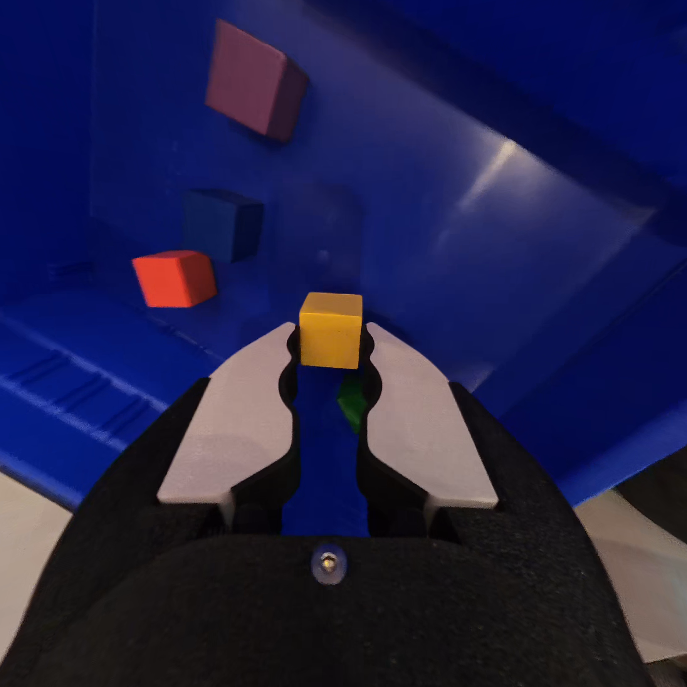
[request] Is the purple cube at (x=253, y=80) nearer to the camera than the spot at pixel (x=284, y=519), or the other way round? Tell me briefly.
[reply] Closer: the purple cube at (x=253, y=80)
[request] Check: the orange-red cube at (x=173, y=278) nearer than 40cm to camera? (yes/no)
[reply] Yes.
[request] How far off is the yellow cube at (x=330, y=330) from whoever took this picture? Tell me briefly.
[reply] Looks like 12cm.
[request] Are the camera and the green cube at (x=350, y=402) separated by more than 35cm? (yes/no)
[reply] No.
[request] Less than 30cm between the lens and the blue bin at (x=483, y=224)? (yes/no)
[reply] Yes.
